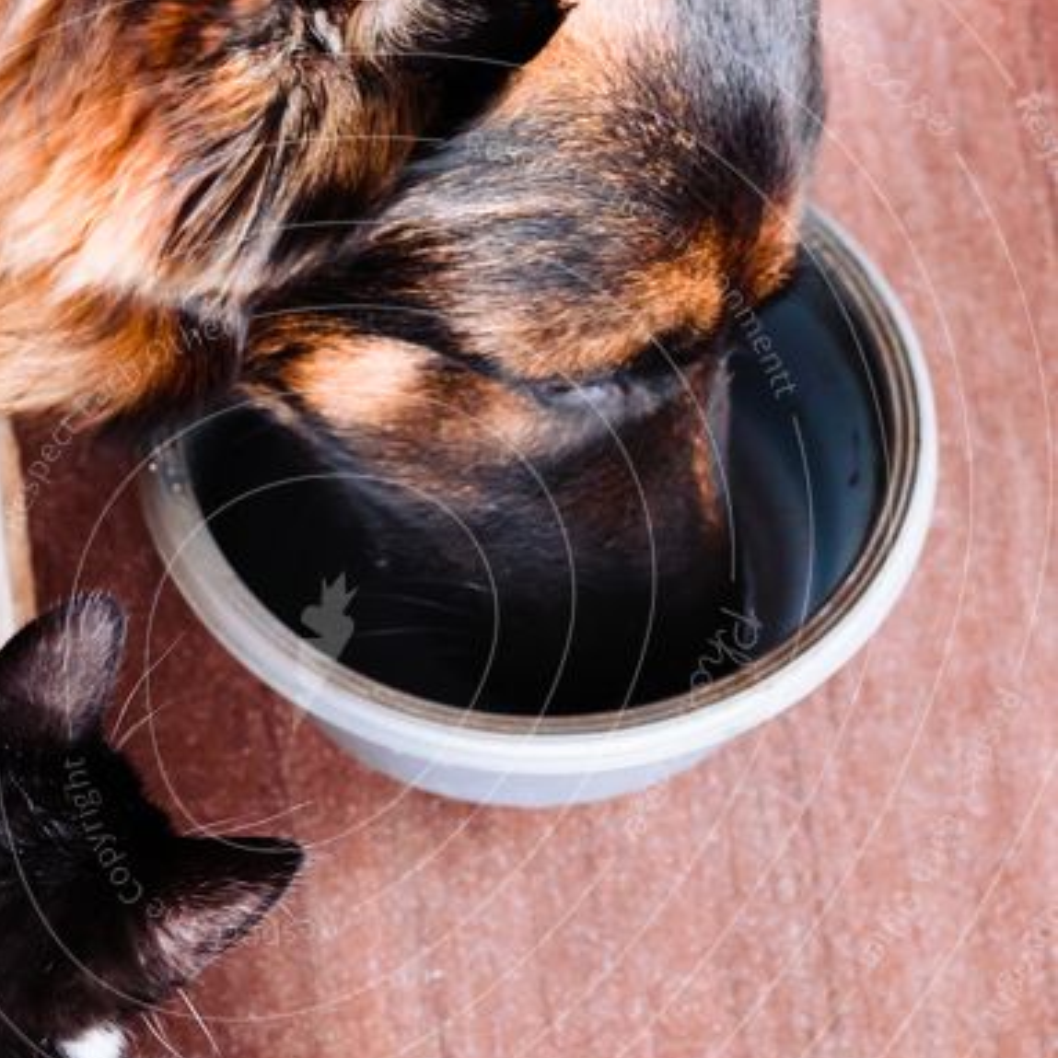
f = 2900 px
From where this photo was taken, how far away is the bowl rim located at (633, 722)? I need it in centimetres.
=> The camera is 69.3 centimetres from the bowl rim located at (633, 722).
